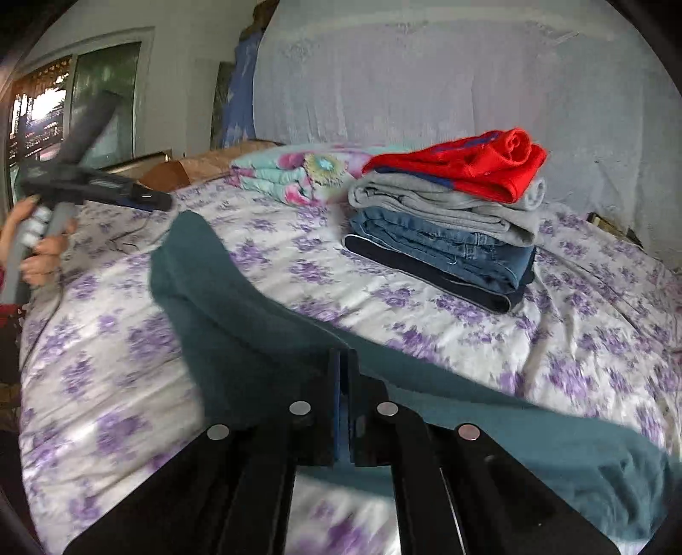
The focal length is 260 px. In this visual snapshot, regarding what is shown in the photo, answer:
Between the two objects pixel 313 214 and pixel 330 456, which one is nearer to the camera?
pixel 330 456

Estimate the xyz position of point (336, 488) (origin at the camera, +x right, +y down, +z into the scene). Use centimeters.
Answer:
(-0.4, 11.0, 11.7)

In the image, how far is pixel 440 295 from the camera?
0.958 feet

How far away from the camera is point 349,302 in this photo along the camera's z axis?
0.271 metres

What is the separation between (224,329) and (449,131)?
0.751 m

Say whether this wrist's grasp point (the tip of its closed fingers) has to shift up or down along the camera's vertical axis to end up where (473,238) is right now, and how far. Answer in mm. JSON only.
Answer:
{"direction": "up", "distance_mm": 100}

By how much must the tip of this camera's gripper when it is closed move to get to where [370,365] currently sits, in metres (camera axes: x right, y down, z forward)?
(0.020, 0.021, 0.067)

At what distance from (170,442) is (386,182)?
14.31 inches

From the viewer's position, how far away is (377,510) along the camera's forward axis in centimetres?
10.5

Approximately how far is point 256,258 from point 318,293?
0.112 metres

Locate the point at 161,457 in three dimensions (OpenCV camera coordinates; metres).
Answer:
(-0.116, 0.106, 0.111)

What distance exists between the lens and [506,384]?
18.3cm

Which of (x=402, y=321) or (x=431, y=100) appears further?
(x=431, y=100)

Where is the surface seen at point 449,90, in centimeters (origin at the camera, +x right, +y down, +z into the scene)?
(30.2, -56.8, 53.4)

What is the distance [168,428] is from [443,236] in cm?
34.0

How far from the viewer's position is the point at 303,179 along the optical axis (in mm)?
472

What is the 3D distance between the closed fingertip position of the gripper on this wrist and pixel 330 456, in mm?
66

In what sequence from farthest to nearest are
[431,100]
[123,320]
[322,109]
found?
[322,109] → [431,100] → [123,320]

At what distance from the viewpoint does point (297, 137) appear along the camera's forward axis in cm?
96.1

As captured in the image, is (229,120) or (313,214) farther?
(229,120)

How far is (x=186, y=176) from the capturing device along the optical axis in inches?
25.47

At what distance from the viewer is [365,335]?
22.8 cm

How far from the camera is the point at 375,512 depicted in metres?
0.104

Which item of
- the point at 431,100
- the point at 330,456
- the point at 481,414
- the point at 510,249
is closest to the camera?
the point at 330,456

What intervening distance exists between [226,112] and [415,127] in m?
1.329

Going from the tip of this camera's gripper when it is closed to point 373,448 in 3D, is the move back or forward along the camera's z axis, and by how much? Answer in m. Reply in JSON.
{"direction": "back", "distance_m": 0.060}

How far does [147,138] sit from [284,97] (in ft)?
3.385
